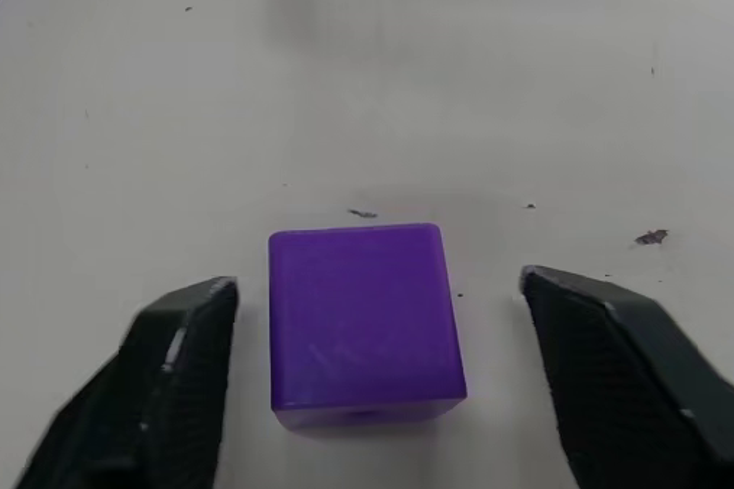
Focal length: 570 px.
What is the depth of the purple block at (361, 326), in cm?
8.6
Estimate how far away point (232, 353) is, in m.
0.109
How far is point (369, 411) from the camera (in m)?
0.089
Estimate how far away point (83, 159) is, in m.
0.130
